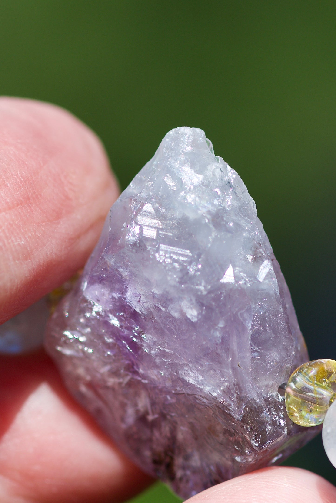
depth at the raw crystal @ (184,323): 2.8 inches
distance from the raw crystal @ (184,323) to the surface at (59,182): 0.9 inches
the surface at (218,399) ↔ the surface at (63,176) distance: 1.3 inches
